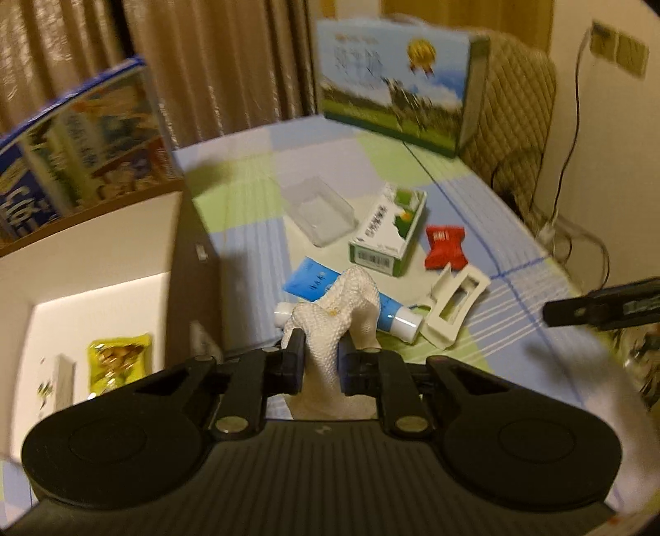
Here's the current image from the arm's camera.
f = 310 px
**Which is nearer to the camera, would you say: the green-and-white box at pixel x=387, y=231 or pixel x=554, y=171?**
green-and-white box at pixel x=387, y=231

**How much farther than pixel x=222, y=413 is pixel x=243, y=52 from the camera (centimetres)?**
105.1

**dist pixel x=243, y=52 to the green-and-white box at pixel x=387, y=231 (centimetres)?**
128.2

**Which is the more distant of pixel x=181, y=322 and pixel x=389, y=49?**
pixel x=389, y=49

**Pixel x=238, y=269 is it farther from camera than pixel x=520, y=64? Write 1 for yes and 0 for no.**
0

**How distant is pixel x=222, y=413 from pixel x=181, y=322 (centimetres)?**
13.5

**Give an estimate of the distance between pixel x=554, y=171 and pixel x=389, y=49. (Unit: centimetres)**
63.2

**How far from pixel x=520, y=64 is pixel x=238, y=269 (centimetres)?**
75.5

